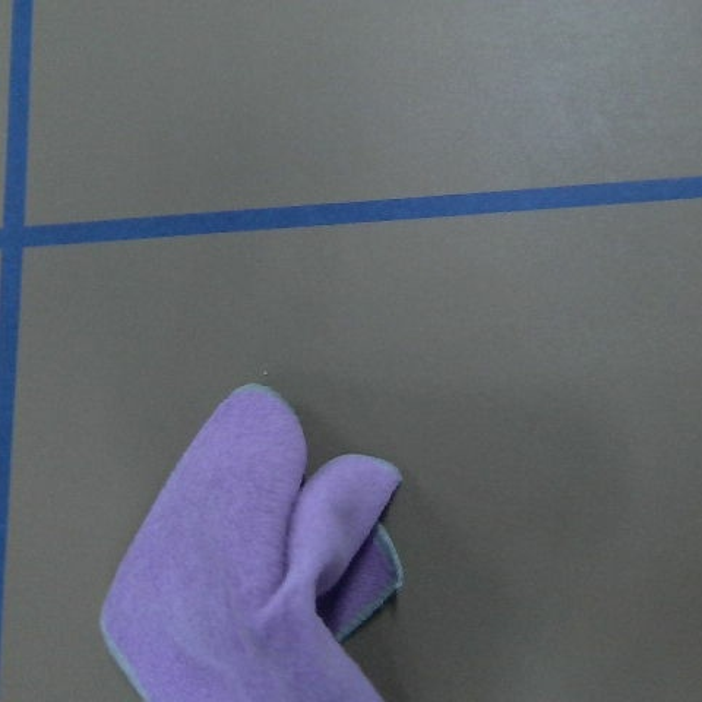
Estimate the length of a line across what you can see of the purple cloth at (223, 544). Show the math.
Physical size ~ 9.6 cm
Edge pixels: (132, 544), (389, 544)
Apparent size = 389 - 132 = 257 px
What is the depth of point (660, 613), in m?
0.268
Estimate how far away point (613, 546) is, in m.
0.274
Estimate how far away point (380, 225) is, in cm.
30.2
